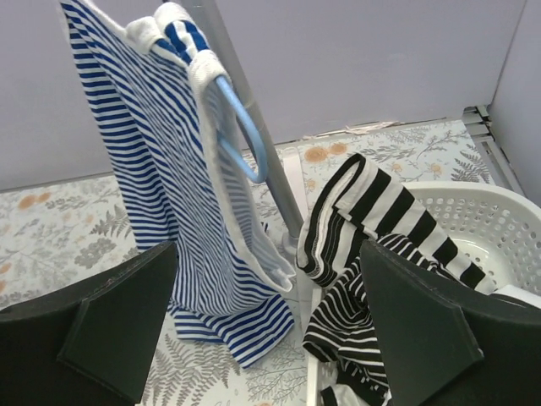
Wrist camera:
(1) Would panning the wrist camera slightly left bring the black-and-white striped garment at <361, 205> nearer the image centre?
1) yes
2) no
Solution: 2)
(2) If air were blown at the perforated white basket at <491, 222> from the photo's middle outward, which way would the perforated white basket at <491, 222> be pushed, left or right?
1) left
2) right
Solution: 2)
